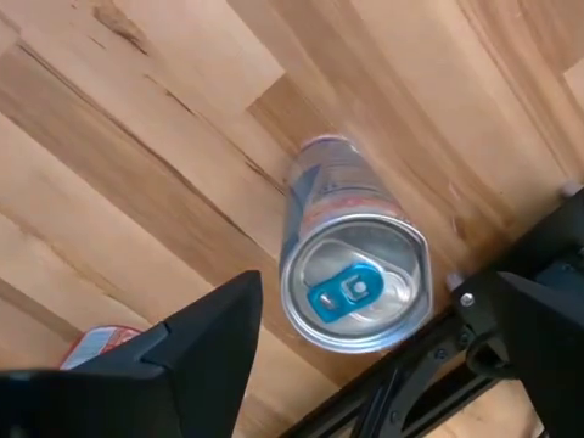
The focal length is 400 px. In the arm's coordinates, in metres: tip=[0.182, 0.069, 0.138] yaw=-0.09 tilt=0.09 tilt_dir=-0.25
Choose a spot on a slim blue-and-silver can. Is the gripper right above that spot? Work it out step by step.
Slim blue-and-silver can: at (354, 257)
Spot straight below the gripper: (375, 252)
Gap right in the image ≈ -0.007 m
Gap up in the image ≈ -0.002 m
Image right, in the arm's axes = (cos(yaw), sin(yaw)) = (cos(-0.09), sin(-0.09)) = (0.996, -0.090)
Image up, in the arm's axes = (-sin(yaw), cos(yaw)) = (0.090, 0.996)
Move = gap right × image right + gap up × image up = -0.007 × (0.996, -0.090) + (-0.002) × (0.090, 0.996) = (-0.007, -0.001) m
Goal = tip + move = (0.182, 0.069) + (-0.007, -0.001) = (0.175, 0.068) m
Distance to move = √((-0.007)² + (-0.001)²) = 0.007 m
Lined up (within 0.02 m)? 0.007 < 0.02, so yes
